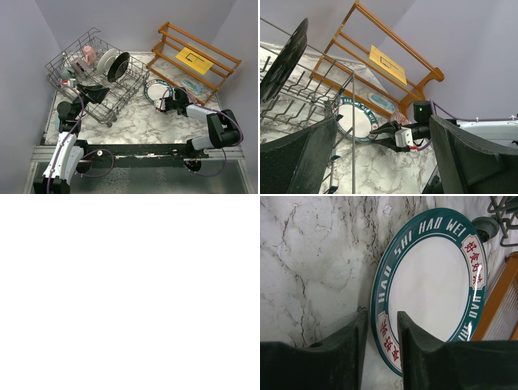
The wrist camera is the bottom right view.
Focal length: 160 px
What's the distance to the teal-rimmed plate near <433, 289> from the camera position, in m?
0.209
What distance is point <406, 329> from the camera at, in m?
0.096
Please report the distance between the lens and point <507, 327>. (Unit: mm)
381
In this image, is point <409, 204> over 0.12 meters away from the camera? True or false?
True
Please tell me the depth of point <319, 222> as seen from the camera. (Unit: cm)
12.2
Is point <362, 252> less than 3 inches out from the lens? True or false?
False
